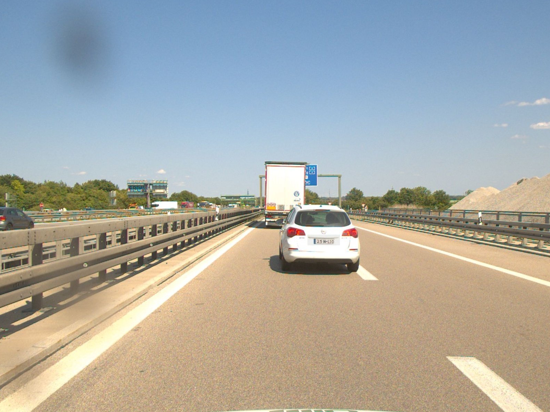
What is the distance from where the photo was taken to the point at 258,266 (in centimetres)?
1352

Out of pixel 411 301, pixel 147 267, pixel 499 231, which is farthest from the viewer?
pixel 499 231

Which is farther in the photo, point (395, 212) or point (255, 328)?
point (395, 212)

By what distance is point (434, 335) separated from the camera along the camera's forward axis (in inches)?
261

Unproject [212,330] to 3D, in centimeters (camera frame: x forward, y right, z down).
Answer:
(686, -76, 146)

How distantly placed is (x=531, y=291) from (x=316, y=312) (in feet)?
14.8

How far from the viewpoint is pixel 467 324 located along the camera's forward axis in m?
7.20

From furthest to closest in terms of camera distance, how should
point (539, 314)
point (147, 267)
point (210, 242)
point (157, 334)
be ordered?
1. point (210, 242)
2. point (147, 267)
3. point (539, 314)
4. point (157, 334)

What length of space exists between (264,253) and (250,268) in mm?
4162

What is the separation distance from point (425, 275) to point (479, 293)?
2381 mm

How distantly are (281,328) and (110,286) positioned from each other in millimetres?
3900

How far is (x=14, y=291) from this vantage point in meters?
5.90

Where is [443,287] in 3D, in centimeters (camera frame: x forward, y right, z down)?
(1044, 317, 147)

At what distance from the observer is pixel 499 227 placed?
887 inches

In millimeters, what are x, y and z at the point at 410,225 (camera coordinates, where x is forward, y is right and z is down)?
(38960, 9471, 1303)

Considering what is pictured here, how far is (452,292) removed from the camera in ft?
32.1

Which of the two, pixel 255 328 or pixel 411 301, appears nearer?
pixel 255 328

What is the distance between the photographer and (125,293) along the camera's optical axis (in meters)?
8.91

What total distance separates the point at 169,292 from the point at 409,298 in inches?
159

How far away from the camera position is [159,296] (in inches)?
358

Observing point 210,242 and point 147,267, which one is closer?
point 147,267

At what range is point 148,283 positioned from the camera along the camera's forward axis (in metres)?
10.0

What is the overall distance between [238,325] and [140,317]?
1.41 m
